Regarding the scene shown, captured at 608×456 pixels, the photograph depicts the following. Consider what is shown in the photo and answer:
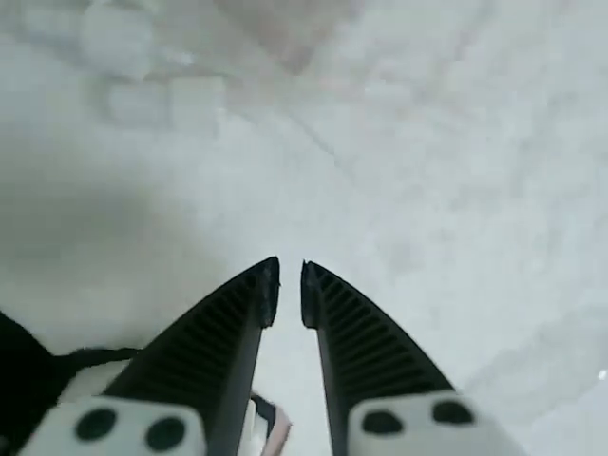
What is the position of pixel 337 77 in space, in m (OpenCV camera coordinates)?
(0.010, -0.061, 0.173)

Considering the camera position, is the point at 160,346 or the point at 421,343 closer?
the point at 160,346

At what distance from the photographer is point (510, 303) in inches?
8.25

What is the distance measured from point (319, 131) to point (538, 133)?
91mm

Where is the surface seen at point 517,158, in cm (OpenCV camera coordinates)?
(8.7, -3.0, 18.3)

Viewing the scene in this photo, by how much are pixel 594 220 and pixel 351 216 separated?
0.111m

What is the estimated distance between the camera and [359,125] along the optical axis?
0.588 ft

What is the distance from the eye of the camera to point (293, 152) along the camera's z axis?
183mm

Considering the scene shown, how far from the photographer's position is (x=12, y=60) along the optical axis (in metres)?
0.166

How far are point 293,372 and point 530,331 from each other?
123 millimetres

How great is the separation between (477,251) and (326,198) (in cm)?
7.5

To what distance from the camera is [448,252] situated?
0.657ft

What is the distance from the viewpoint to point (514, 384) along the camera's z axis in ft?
0.739

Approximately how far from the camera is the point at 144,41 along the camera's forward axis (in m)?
0.164

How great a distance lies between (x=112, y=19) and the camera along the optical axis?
0.160 m

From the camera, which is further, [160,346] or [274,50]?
[274,50]

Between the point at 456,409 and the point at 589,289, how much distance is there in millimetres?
167

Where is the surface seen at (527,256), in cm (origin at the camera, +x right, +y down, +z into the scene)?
(10.1, 1.3, 20.1)

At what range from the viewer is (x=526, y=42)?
0.557ft

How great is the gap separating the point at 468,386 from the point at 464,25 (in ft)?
0.568

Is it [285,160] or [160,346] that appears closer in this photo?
[160,346]
